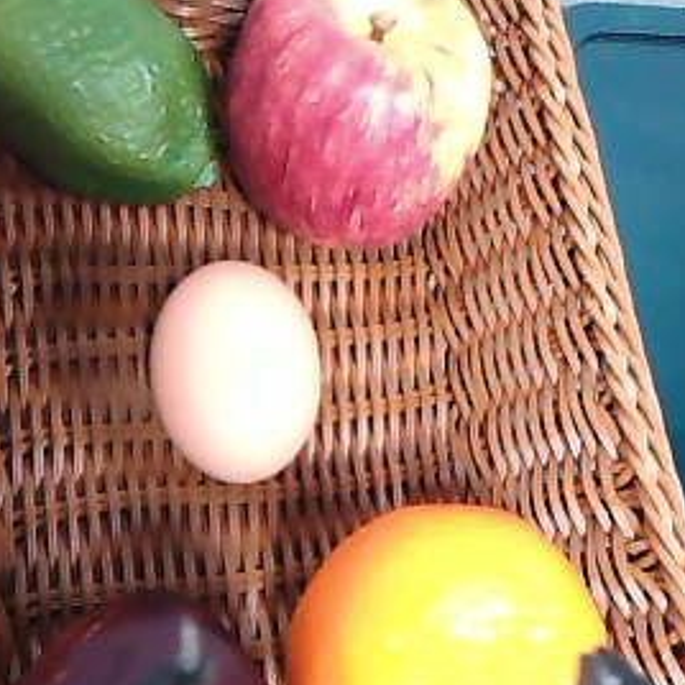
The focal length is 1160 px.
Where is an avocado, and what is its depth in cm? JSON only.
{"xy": [57, 57], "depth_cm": 28.4}
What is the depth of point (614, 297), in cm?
31.5
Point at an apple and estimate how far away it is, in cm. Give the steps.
Location: (359, 83)
Endpoints: (230, 62), (477, 144)
Size in pixels = sqrt((477 - 230)^2 + (144 - 62)^2) = 260 px
True size: about 6.8 cm
Distance = focal length * true size / size in pixels = 1160 * 6.8 / 260 = 30.3 cm
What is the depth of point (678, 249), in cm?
40.3
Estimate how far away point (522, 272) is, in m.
0.33
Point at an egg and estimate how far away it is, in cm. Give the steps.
Location: (233, 338)
Endpoints: (235, 261), (235, 481)
Size in pixels = 481 - 261 = 220 px
True size: about 5.7 cm
Distance = focal length * true size / size in pixels = 1160 * 5.7 / 220 = 30.1 cm
